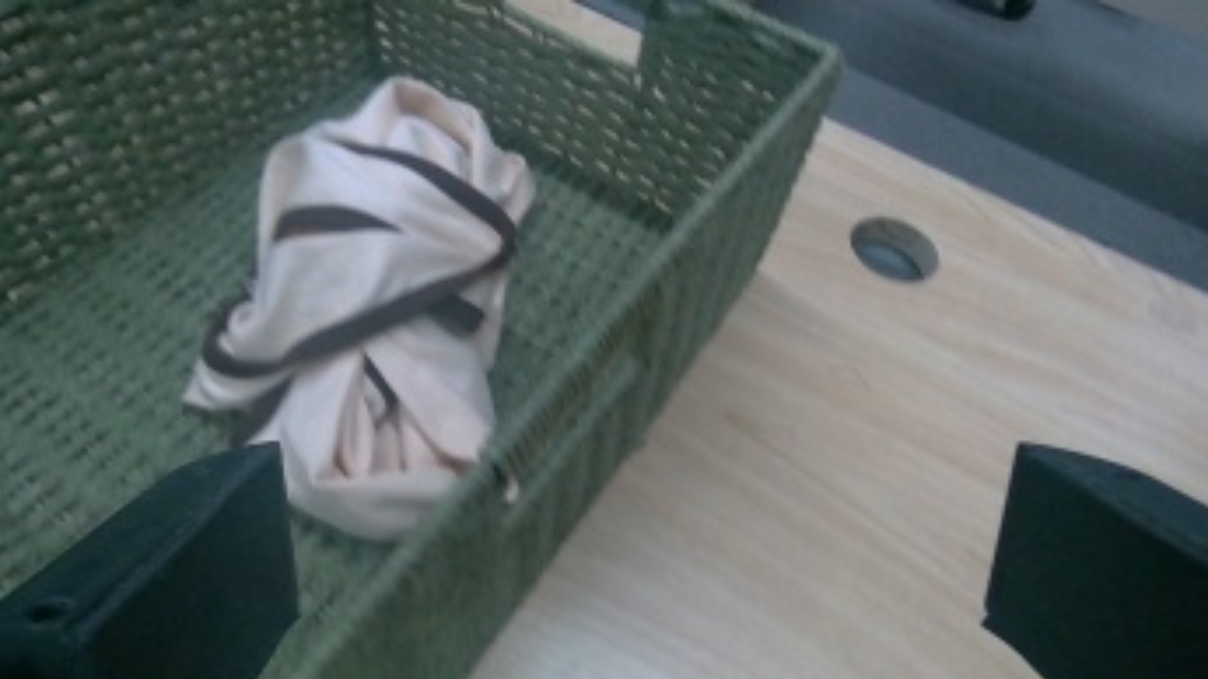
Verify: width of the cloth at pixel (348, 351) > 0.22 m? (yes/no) No.
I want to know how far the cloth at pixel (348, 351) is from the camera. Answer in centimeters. Approx. 27.8 cm.
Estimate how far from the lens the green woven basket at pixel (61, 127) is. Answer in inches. Approx. 12.0 in.
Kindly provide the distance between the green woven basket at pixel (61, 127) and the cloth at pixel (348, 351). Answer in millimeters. Approx. 157 mm.
